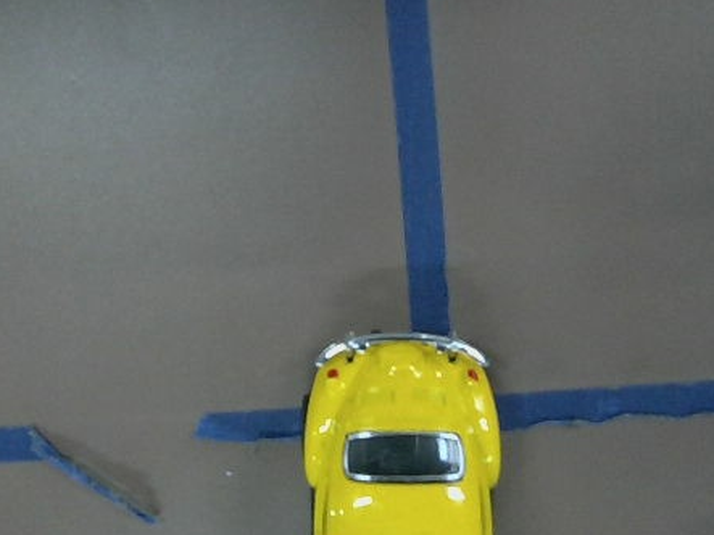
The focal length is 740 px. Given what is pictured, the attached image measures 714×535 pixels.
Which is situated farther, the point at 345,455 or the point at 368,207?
the point at 368,207

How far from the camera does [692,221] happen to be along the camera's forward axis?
0.607 feet

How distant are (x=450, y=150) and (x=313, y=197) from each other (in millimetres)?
36

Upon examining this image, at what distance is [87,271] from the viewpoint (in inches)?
7.65

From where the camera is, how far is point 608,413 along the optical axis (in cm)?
19.1

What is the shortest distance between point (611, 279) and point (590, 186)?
0.024 metres

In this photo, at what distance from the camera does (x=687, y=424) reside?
191 mm

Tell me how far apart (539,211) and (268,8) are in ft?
0.274

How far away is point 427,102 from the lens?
0.607ft

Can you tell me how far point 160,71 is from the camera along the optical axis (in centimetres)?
18.8

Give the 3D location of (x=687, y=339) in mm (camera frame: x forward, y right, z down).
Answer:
(188, 84, 18)

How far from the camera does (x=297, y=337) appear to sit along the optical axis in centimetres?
19.3

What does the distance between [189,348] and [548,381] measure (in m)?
0.094

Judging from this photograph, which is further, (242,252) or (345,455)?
(242,252)

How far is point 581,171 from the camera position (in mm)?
185

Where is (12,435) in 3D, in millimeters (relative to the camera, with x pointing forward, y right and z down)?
(200, -94, 46)

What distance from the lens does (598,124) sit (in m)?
0.183

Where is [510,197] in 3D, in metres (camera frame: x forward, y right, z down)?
(0.187, 0.038, -0.017)

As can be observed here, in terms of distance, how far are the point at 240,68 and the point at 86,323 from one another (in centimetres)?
7.8

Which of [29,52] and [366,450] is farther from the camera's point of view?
[29,52]

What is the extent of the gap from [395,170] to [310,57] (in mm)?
35
